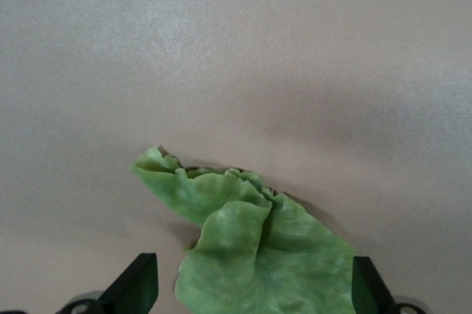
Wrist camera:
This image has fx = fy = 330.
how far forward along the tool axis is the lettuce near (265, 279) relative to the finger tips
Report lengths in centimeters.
Approximately 1.9 centimeters
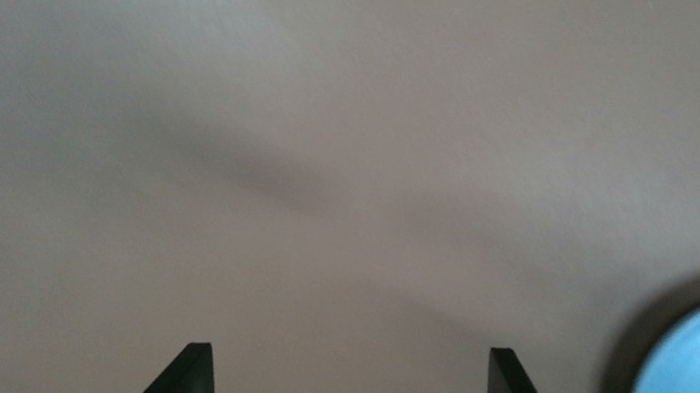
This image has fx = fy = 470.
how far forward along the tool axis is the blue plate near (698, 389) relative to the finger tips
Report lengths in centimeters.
Approximately 16.8 centimeters
